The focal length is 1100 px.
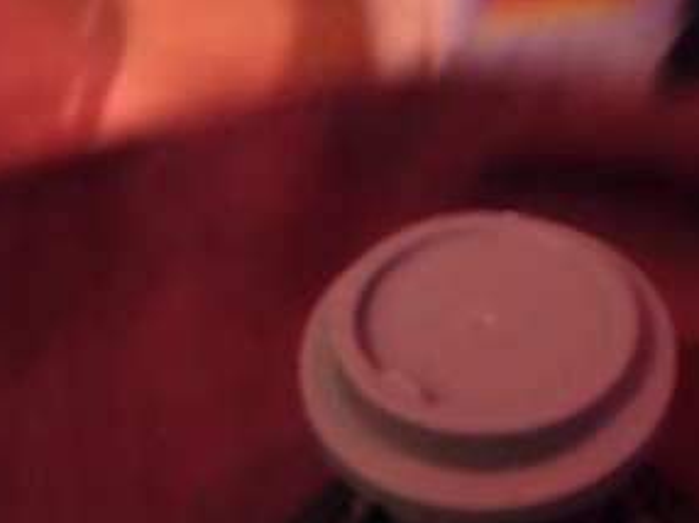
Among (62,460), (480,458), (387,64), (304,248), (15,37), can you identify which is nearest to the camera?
(480,458)

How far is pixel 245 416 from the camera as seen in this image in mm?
155

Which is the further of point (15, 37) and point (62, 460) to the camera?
point (15, 37)

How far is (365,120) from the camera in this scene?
0.17 m

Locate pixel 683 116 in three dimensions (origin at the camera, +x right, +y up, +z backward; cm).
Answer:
(5.1, 2.2, -16.5)

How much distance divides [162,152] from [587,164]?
6.6 centimetres

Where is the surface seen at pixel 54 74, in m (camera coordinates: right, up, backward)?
(-0.056, 0.036, -0.218)

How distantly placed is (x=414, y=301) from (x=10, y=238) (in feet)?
0.29

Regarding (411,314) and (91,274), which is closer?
(411,314)

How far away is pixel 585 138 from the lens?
0.17 metres

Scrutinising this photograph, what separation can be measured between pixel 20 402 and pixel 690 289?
100 mm

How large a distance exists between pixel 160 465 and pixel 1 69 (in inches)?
4.05

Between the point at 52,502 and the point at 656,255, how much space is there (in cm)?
9.6

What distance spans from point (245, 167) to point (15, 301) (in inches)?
1.52

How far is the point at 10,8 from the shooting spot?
233 millimetres

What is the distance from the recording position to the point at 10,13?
0.23 meters

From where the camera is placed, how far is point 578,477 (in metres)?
0.09

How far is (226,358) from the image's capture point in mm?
162

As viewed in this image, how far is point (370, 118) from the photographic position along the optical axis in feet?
0.56

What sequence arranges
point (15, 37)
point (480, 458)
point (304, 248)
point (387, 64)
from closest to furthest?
point (480, 458)
point (304, 248)
point (387, 64)
point (15, 37)

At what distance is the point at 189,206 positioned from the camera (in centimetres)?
17.2

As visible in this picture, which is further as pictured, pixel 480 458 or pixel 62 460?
pixel 62 460

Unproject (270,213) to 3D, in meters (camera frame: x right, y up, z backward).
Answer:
(-0.012, 0.007, -0.173)
